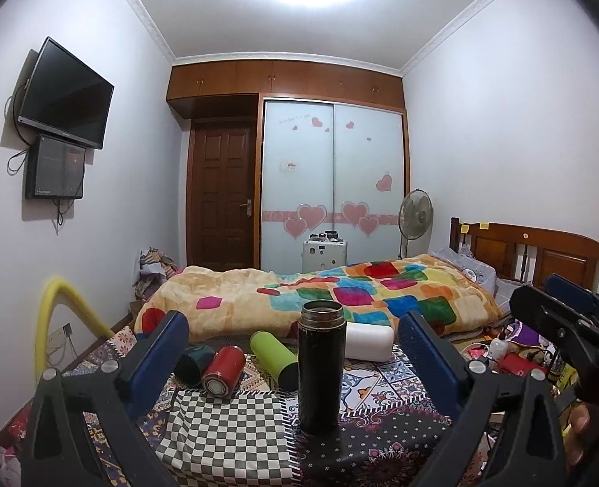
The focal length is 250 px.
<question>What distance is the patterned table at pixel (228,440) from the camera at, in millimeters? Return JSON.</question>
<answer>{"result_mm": 275}</answer>
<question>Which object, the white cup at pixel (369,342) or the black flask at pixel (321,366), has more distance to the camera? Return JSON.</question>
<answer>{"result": "white cup"}</answer>
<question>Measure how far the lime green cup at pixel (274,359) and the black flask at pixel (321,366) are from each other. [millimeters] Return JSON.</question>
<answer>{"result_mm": 182}</answer>
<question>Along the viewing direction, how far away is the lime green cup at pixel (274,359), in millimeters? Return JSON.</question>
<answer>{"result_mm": 444}</answer>
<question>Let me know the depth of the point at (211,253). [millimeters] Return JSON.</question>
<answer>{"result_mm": 2963}</answer>
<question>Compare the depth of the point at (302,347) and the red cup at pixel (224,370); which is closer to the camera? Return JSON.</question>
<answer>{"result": "point at (302,347)"}</answer>
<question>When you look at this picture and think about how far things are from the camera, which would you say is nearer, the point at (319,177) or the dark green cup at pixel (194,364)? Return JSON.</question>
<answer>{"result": "dark green cup at pixel (194,364)"}</answer>
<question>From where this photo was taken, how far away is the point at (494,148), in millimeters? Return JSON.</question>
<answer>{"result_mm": 1195}</answer>
